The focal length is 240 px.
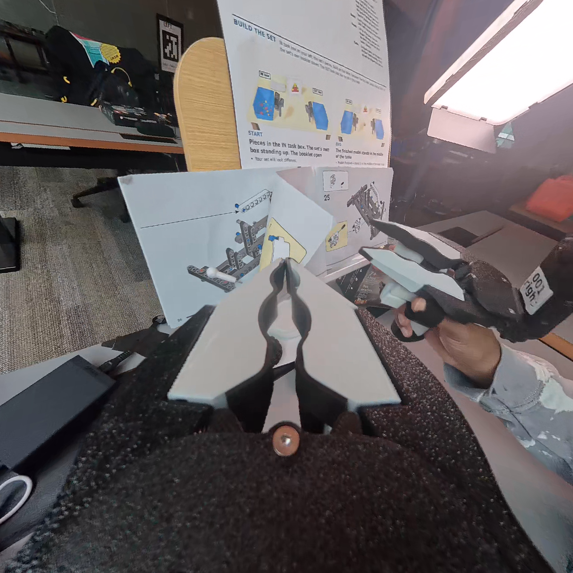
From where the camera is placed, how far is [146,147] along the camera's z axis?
1.177 metres

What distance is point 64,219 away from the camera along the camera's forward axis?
1.661 meters

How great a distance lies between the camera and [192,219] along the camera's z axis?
0.665ft

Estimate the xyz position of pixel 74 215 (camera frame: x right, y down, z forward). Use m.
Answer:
(-1.519, -0.511, 1.724)

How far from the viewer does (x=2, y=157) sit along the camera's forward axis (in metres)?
0.964

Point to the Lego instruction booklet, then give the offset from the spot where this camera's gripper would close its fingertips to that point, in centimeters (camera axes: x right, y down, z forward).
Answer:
(186, 235), offset (-8.5, -2.8, 5.1)

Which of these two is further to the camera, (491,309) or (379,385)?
(491,309)

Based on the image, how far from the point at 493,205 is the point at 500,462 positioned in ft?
12.486

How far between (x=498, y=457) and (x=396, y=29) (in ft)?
13.292

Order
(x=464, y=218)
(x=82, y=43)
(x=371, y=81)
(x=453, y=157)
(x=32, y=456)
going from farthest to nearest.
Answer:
(x=453, y=157) → (x=82, y=43) → (x=464, y=218) → (x=371, y=81) → (x=32, y=456)

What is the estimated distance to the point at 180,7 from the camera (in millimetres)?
2467

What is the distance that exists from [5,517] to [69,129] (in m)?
1.460

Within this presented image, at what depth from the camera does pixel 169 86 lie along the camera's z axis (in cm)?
184.5

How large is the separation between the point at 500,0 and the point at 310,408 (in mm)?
4426

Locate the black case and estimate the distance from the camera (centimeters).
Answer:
[46, 403], 25.9 centimeters

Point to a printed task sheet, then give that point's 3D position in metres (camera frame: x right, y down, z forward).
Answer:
(310,77), at (0.025, -0.220, 0.253)

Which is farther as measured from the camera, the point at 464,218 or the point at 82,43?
the point at 82,43

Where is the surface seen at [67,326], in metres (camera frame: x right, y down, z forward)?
(-0.980, 0.179, 1.075)

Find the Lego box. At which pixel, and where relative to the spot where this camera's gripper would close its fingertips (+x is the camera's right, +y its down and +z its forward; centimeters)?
(359, 285), offset (15.6, 1.2, 35.9)

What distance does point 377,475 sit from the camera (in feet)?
0.153

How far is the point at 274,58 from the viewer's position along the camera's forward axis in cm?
22.1

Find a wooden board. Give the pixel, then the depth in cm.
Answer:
[207, 108], 19.3 cm
